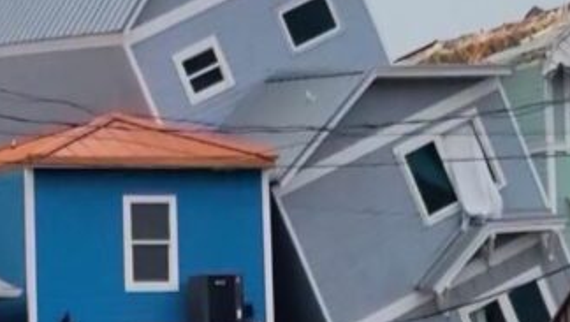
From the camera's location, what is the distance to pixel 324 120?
4806 cm

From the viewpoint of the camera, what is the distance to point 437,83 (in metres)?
49.5

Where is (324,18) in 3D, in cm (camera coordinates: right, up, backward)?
(75, 269, -5139)

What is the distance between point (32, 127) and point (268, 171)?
18.8 ft

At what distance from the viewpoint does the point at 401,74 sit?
4874 centimetres

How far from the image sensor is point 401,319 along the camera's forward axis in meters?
48.0

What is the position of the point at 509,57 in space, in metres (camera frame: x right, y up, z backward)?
(4.31, 1.99, -52.34)

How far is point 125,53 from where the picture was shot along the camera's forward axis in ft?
158

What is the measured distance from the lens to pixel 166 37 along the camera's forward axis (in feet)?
160

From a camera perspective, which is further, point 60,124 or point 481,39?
point 481,39

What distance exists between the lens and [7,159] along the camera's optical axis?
45983mm

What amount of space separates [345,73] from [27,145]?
6.09 m

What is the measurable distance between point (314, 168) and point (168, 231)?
10.8 feet

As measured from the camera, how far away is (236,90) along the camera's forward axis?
50.0 metres

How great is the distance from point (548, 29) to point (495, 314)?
26.9 ft

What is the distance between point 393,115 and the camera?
49.1m

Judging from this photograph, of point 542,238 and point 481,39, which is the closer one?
point 542,238

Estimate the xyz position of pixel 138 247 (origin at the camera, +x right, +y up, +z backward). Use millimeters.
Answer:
(-2487, -1459, -46041)

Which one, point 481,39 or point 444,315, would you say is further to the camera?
point 481,39

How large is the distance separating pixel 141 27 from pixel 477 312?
790 centimetres

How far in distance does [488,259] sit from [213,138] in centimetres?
544
